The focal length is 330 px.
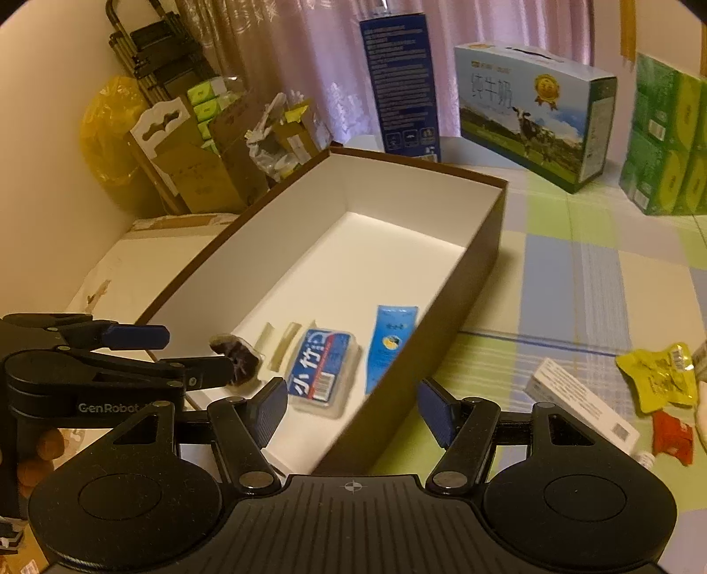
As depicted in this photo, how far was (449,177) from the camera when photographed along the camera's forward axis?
0.339 metres

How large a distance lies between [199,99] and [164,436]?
1453mm

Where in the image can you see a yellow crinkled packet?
(659, 375)

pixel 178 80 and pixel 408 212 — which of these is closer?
pixel 408 212

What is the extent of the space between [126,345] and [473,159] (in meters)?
0.592

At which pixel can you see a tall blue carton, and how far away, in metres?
(400, 84), 0.381 metres

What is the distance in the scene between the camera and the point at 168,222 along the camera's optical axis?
1205 millimetres

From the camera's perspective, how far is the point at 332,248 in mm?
459

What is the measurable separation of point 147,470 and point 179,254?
1166 millimetres

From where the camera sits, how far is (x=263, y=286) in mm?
422

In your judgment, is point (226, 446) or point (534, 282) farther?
point (534, 282)

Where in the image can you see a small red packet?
[672,435]

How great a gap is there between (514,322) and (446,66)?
1280 mm

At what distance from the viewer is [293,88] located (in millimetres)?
1375

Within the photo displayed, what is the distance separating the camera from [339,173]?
0.443 meters

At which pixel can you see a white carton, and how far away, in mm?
[579, 404], 228 mm

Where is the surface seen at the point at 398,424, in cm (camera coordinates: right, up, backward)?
(4.2, -10.7, -28.5)

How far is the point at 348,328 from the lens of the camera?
374 millimetres

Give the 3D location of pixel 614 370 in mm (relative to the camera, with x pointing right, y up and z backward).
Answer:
(280, -68, -267)

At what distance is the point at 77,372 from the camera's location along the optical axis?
9.9 centimetres

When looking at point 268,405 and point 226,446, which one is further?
point 268,405
